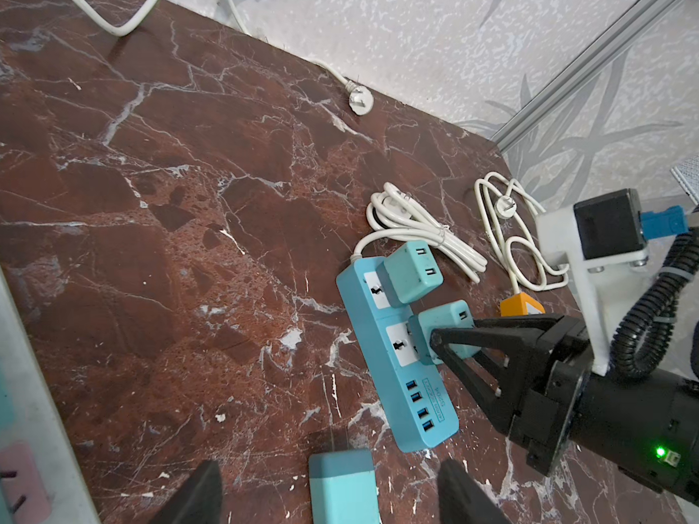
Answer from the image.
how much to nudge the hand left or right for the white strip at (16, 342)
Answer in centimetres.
15.2 cm left.
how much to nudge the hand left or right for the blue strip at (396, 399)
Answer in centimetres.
5.6 cm right.
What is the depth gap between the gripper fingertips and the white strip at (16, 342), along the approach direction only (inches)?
2.9 in.
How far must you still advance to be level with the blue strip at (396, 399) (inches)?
5.9 in.
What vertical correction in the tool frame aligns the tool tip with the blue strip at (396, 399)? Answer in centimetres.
11.8 cm down.
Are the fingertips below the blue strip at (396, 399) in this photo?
Yes.
